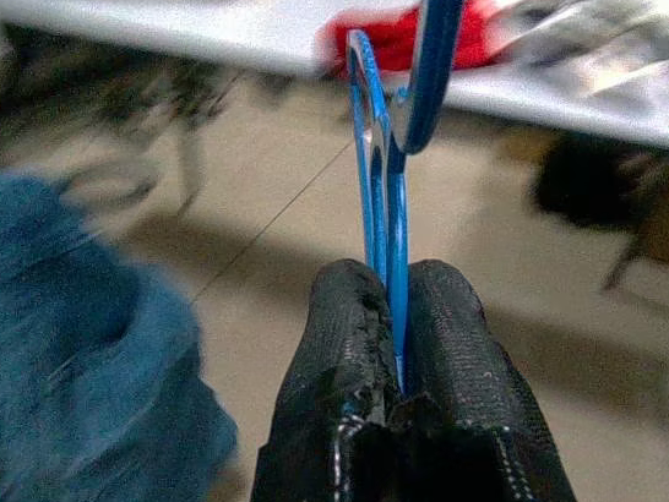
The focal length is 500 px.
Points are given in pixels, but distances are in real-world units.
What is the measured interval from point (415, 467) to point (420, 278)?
3.1 cm

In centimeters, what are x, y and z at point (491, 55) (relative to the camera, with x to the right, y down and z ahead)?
(17.4, -21.4, 53.7)

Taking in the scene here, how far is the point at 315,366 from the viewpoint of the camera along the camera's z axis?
0.065 m

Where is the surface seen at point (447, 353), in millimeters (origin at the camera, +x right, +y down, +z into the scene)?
(15, 14, 65)

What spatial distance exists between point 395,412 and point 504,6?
0.630m

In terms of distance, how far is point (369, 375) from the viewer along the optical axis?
6.3 centimetres

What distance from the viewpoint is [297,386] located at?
0.065m

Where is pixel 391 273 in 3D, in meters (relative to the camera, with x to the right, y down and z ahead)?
(0.009, 0.004, 0.081)

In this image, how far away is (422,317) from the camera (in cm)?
7.4

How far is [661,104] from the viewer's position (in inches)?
17.25

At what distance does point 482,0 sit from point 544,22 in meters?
0.148

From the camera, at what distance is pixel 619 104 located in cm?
44.8

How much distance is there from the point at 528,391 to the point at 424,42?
0.149ft

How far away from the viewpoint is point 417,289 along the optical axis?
3.15 inches

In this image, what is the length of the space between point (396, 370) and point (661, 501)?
1.026 m

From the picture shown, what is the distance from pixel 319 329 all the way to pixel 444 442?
0.076 ft

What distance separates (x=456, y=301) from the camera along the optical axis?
7.5cm

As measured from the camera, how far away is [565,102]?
1.468ft
